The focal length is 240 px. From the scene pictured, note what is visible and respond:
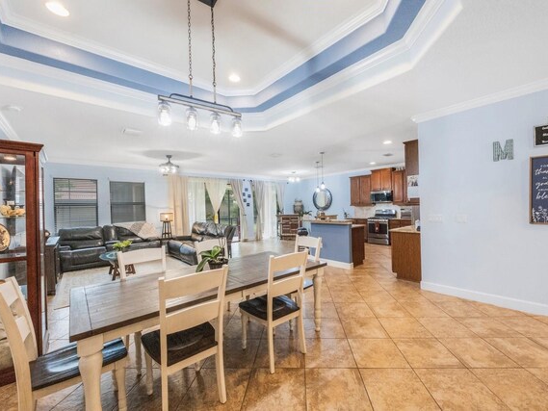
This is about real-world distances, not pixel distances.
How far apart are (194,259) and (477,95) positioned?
547cm

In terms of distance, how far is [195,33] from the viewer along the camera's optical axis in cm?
231

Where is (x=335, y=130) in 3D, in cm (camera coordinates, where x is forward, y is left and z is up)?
(396, -104, 125)

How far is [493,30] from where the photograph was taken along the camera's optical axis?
1709 mm

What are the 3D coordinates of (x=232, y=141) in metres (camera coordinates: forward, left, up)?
(4.54, 0.76, 1.20)

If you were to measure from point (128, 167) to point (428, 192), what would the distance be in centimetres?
753

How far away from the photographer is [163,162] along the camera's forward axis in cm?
670

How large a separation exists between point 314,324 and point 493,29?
3074 millimetres

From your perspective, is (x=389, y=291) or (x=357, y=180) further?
(x=357, y=180)

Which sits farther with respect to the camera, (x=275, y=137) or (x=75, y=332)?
(x=275, y=137)

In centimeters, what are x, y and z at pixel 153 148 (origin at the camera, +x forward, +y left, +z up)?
(524, 252, 120)

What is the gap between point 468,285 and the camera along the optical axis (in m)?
3.10

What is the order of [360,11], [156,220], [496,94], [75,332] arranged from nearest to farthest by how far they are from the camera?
[75,332] → [360,11] → [496,94] → [156,220]

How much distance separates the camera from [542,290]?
8.43 feet

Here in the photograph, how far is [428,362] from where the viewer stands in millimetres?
1956

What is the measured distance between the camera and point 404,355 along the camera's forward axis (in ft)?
6.76

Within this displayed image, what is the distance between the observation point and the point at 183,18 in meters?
2.15

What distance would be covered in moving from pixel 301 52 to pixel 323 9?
23.1 inches

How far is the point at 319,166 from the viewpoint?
24.9 ft

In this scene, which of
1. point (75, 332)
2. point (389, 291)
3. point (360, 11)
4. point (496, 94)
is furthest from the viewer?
point (389, 291)

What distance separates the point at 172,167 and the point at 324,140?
139 inches

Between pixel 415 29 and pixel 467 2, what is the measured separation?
1.56 ft

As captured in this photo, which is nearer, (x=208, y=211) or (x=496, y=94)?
(x=496, y=94)
